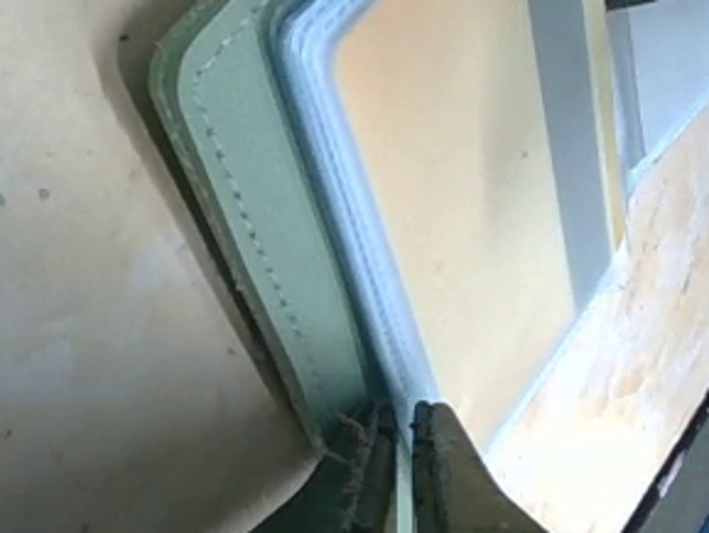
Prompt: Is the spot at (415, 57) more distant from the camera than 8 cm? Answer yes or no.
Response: yes

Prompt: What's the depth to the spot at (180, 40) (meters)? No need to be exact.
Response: Looks like 0.10 m.

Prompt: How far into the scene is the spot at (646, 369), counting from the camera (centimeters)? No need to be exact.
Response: It's roughly 27 cm from the lens.

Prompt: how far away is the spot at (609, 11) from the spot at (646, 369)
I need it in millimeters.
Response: About 124 mm, straight-line.

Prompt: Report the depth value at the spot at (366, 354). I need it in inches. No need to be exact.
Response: 5 in.

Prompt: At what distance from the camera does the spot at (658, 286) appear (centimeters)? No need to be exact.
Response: 25 cm from the camera.

